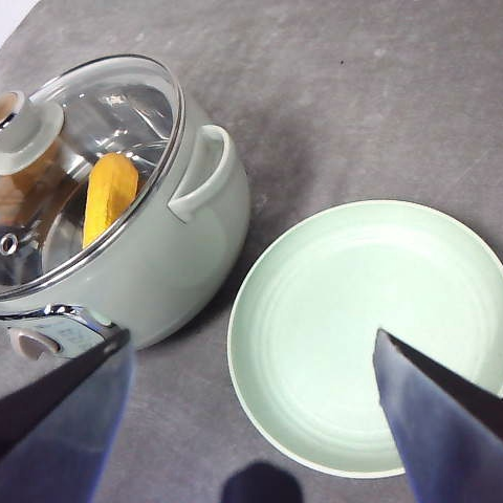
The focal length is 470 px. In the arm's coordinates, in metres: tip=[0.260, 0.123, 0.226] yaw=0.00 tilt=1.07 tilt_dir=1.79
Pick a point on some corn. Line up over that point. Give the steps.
Corn: pixel (114, 177)
Going straight down, the gripper lands at: (373, 482)
Gap right in the image ≈ -0.187 m
Gap up in the image ≈ 0.258 m
Image right, in the arm's axes = (cos(yaw), sin(yaw)) = (cos(0.00), sin(0.00)) = (1.000, 0.000)
Image up, in the arm's axes = (-sin(yaw), cos(yaw)) = (0.000, 1.000)
Move = gap right × image right + gap up × image up = -0.187 × (1.000, 0.000) + 0.258 × (0.000, 1.000) = (-0.187, 0.258) m
New position = tip + move = (0.260, 0.123) + (-0.187, 0.258) = (0.073, 0.381) m
Length of the move = √((-0.187)² + 0.258²) = 0.319 m
Lined up to begin with (within 0.02 m)? 0.319 ≥ 0.02, so no
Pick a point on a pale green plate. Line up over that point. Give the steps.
Pale green plate: pixel (366, 266)
Going straight down, the gripper lands at: (373, 482)
Gap right in the image ≈ 0.017 m
Gap up in the image ≈ 0.153 m
Image right, in the arm's axes = (cos(yaw), sin(yaw)) = (cos(0.00), sin(0.00)) = (1.000, 0.000)
Image up, in the arm's axes = (-sin(yaw), cos(yaw)) = (0.000, 1.000)
Move = gap right × image right + gap up × image up = 0.017 × (1.000, 0.000) + 0.153 × (0.000, 1.000) = (0.017, 0.153) m
New position = tip + move = (0.260, 0.123) + (0.017, 0.153) = (0.277, 0.276) m
Length of the move = √(0.017² + 0.153²) = 0.154 m
Lined up to begin with (within 0.02 m)? 0.154 ≥ 0.02, so no
